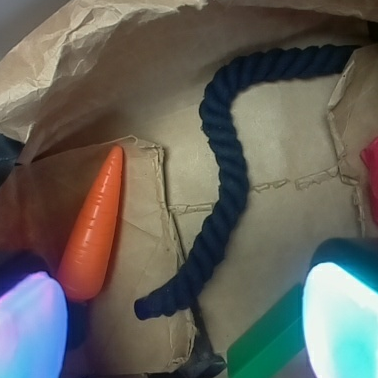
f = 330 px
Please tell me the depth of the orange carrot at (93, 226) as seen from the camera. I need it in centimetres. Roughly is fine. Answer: 20 cm
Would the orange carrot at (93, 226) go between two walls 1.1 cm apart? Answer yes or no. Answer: no
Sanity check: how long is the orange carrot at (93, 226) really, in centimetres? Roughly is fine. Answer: 10 cm
